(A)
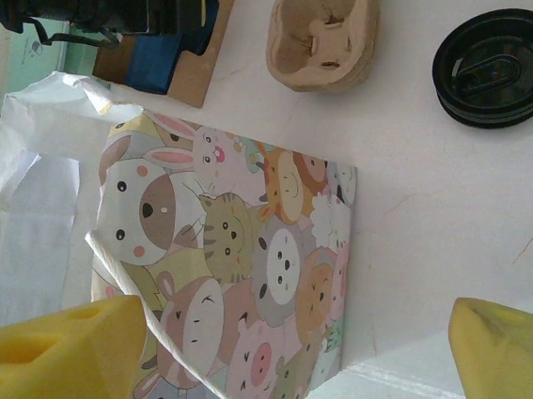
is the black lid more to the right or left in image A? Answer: right
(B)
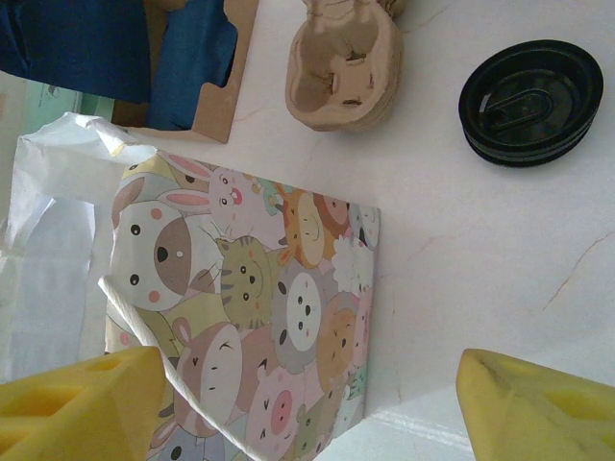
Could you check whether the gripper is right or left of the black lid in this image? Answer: left
